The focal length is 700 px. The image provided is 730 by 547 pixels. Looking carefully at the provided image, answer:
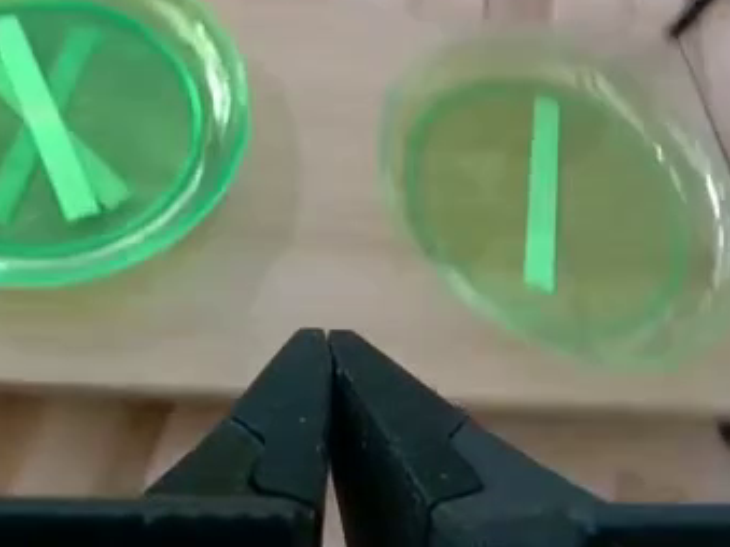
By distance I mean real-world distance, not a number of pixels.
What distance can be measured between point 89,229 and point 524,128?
20.4cm

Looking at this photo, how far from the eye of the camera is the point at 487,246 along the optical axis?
30.2cm

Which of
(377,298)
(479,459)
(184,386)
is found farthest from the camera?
(377,298)

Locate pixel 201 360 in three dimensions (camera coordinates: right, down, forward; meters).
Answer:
(-0.060, 0.032, 0.250)

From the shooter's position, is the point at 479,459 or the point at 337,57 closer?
the point at 479,459

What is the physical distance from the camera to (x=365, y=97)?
31.8 centimetres

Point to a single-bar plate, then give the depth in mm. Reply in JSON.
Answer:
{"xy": [545, 192], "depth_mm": 323}

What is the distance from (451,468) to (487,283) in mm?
234

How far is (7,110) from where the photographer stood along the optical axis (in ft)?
0.821

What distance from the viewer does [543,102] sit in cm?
34.6

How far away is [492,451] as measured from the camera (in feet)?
0.230

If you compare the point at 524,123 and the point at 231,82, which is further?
the point at 524,123

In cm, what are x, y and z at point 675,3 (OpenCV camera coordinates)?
(20.4, -18.0, 48.4)

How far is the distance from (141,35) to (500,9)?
239 millimetres

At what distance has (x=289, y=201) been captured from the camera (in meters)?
0.282

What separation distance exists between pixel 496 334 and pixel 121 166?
161mm

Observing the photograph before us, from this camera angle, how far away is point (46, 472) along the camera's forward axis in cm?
24.5

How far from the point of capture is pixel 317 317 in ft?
0.881
